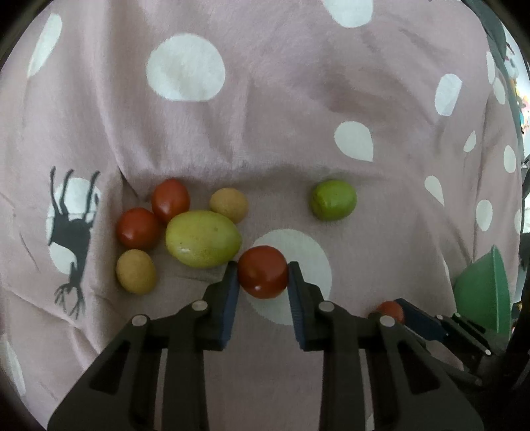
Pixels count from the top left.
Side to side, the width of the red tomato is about 28 millimeters.
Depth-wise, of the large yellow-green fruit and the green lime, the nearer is the large yellow-green fruit.
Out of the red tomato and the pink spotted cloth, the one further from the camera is the pink spotted cloth.
